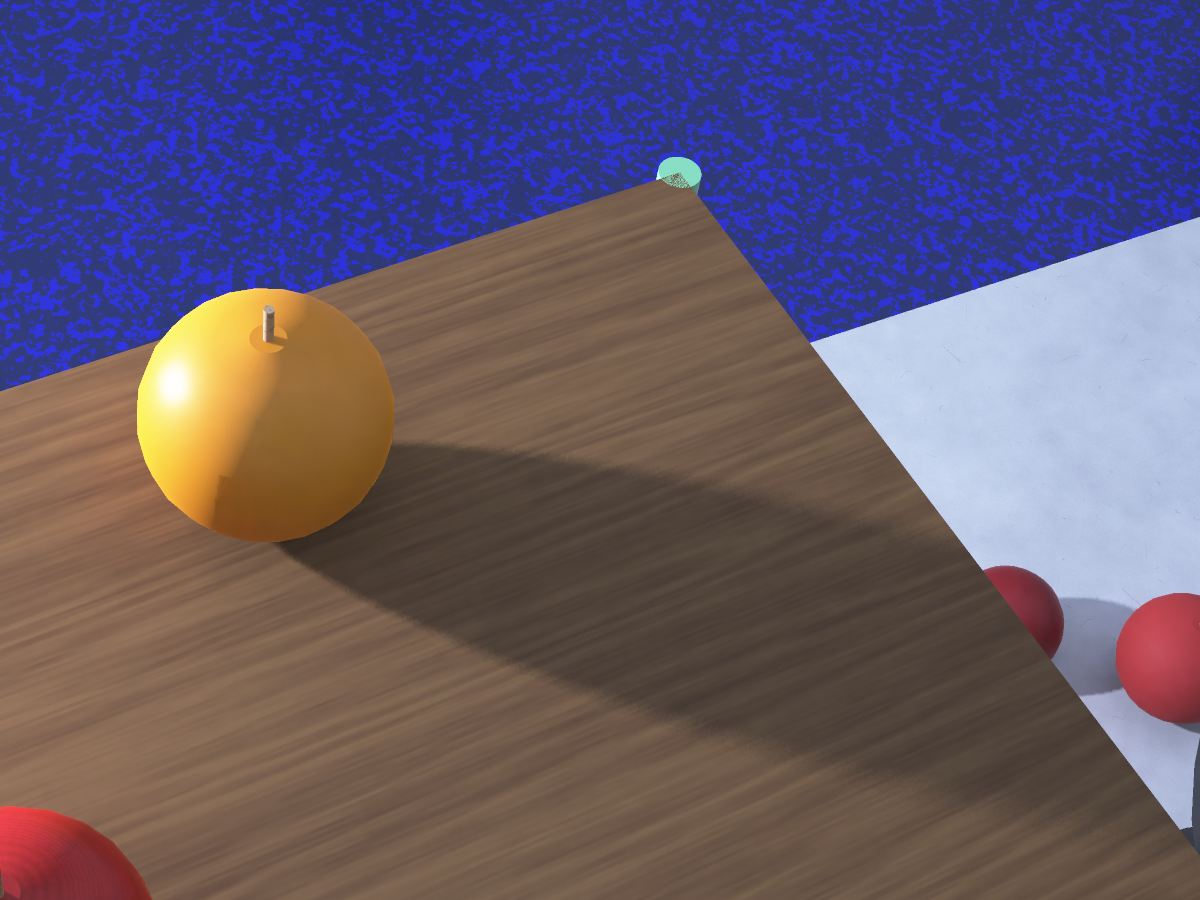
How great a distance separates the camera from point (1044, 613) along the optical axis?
116.0 cm

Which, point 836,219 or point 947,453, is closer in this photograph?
point 947,453

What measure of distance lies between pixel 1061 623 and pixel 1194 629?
0.063 meters

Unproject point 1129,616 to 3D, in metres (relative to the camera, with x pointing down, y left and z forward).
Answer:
(0.086, -0.272, 1.232)

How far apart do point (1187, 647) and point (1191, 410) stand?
0.700ft

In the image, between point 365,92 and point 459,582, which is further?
point 365,92

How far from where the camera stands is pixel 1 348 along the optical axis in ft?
7.850

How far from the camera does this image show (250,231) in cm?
253.2

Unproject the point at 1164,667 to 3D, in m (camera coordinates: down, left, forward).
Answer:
(0.105, -0.272, 1.154)

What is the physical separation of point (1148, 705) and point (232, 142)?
5.422ft

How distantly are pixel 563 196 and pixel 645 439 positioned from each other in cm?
202.4

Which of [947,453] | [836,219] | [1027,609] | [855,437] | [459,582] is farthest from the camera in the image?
[836,219]

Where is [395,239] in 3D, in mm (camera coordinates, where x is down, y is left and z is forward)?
(-224, 218, 2550)

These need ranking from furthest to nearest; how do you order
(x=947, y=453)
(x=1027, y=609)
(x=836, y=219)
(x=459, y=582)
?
(x=836, y=219) → (x=947, y=453) → (x=1027, y=609) → (x=459, y=582)

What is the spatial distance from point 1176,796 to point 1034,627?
4.33 inches

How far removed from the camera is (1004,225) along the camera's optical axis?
2.678m

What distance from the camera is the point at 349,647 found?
1.855 feet

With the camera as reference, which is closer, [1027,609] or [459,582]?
[459,582]

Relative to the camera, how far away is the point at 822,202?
8.744ft

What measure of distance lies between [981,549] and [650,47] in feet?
5.356

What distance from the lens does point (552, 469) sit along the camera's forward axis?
60.6cm

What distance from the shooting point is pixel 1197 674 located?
3.775 ft

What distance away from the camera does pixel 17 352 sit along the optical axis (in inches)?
94.18
